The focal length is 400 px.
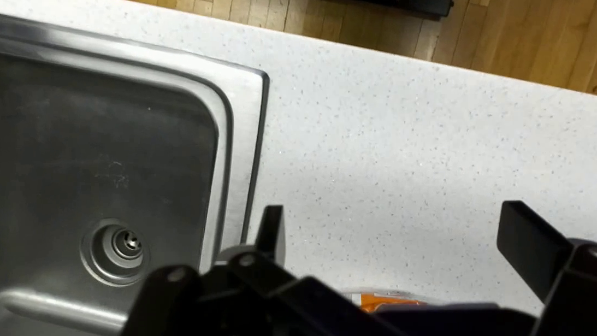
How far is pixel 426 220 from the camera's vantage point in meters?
0.432

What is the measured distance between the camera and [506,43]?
3.857 feet

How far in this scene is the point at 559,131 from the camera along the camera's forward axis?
39.4cm

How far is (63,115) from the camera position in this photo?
23.70 inches

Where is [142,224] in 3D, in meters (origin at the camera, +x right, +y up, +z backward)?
(-0.240, -0.087, -0.627)

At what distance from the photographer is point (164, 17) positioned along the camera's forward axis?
426 millimetres

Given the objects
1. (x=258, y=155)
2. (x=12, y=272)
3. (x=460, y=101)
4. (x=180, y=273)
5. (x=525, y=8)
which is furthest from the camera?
(x=525, y=8)

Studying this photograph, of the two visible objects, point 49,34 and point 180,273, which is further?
point 49,34

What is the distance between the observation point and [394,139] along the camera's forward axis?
16.47 inches

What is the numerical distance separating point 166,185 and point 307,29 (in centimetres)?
82.8

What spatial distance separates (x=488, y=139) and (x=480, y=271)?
148 mm

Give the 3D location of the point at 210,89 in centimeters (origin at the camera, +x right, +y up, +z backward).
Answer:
(-9.4, 8.5, -43.6)

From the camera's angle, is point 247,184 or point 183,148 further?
point 183,148

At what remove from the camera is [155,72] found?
44.2cm

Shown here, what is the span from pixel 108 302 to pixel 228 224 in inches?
13.22

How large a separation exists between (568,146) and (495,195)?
86mm

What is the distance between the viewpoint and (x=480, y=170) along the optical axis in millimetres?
413
